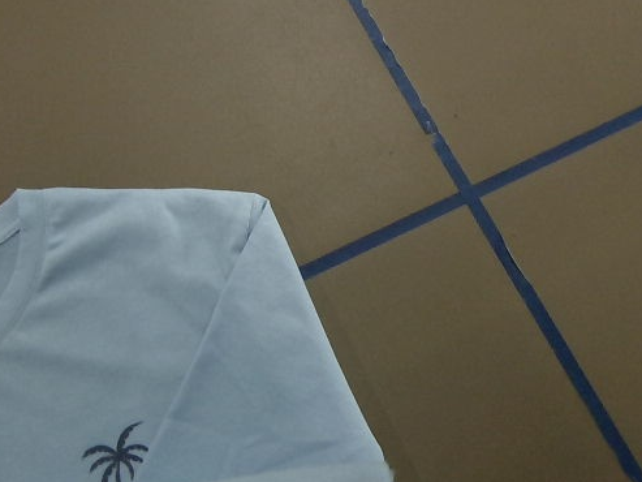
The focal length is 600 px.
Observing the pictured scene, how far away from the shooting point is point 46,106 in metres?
0.451

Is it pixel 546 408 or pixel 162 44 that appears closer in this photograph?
pixel 546 408

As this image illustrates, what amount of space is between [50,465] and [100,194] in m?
0.176

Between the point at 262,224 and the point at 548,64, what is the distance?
0.241 meters

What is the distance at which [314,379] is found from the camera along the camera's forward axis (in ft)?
1.233

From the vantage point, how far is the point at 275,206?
0.415 m

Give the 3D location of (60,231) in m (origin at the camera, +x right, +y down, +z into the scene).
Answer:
(-0.178, -0.007, 0.418)

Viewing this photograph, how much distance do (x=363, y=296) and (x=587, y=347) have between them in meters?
0.143

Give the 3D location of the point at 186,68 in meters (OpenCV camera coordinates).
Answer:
(-0.101, -0.130, 0.454)

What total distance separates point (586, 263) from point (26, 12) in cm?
46.0

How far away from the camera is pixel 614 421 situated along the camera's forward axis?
36.0 cm

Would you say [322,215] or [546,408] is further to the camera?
[322,215]

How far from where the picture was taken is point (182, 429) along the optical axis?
14.65 inches

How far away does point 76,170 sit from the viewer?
433 millimetres

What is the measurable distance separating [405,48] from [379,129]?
0.233 ft

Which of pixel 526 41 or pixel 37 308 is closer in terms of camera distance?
pixel 37 308

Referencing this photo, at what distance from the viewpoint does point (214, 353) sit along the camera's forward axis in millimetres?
385

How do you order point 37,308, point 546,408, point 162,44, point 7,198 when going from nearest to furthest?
point 546,408 → point 37,308 → point 7,198 → point 162,44

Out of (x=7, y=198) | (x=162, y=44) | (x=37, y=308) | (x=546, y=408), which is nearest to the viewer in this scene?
(x=546, y=408)

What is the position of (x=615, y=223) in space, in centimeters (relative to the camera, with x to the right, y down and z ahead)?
(19.7, -1.2, 39.7)

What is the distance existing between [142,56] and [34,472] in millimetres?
296

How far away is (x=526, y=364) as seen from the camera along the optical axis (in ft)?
1.224

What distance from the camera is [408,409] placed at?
0.369m
